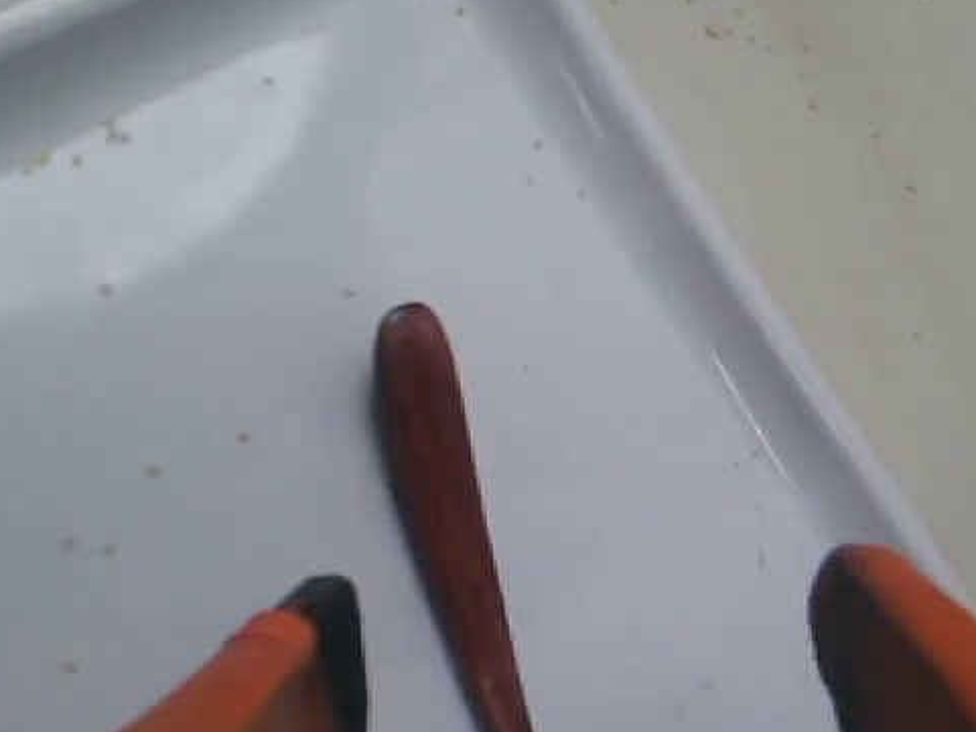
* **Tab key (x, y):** Tab key not visible
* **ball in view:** 0
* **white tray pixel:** (187,232)
